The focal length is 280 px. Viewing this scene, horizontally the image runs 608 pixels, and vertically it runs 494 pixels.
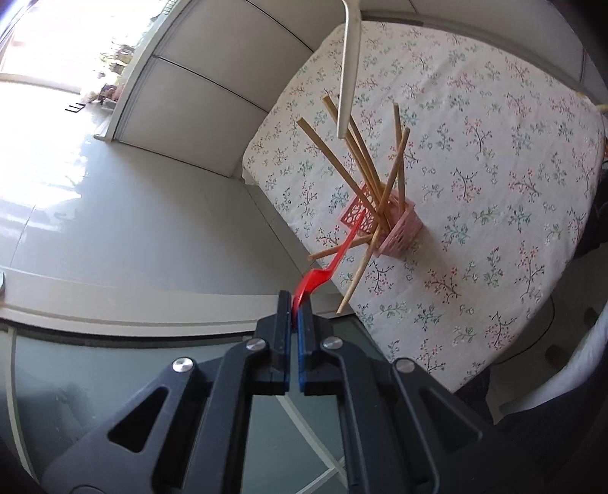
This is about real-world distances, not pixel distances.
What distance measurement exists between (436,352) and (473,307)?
0.078m

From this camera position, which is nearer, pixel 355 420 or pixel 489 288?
pixel 355 420

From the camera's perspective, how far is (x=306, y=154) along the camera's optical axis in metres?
0.481

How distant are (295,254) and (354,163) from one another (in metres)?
0.517

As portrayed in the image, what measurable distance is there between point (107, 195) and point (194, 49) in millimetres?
629

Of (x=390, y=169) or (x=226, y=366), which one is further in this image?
(x=390, y=169)

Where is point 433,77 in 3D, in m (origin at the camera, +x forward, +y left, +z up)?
(0.287, -0.252, 0.289)

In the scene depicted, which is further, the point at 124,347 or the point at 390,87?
the point at 390,87

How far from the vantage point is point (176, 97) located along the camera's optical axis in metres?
0.722

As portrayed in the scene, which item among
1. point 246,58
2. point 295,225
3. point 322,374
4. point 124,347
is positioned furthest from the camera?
point 246,58

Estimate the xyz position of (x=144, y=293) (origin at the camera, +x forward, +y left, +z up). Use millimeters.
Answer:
(274, 207, -77)

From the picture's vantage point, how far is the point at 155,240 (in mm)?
512

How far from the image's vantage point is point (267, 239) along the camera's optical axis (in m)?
0.868

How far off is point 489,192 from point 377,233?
17.9 cm

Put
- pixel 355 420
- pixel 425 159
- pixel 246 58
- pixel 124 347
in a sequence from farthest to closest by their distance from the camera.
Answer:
1. pixel 246 58
2. pixel 425 159
3. pixel 124 347
4. pixel 355 420

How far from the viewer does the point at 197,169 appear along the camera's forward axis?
3.170 feet

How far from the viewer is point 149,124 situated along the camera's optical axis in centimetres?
73.7

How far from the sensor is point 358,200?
28.8 centimetres

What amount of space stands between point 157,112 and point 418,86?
902 millimetres

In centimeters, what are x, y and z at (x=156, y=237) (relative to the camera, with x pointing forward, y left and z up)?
(52.0, 34.2, 0.4)

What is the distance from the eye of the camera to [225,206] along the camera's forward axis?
874mm

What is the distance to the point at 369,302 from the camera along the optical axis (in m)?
0.331

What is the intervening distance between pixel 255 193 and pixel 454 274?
946 millimetres
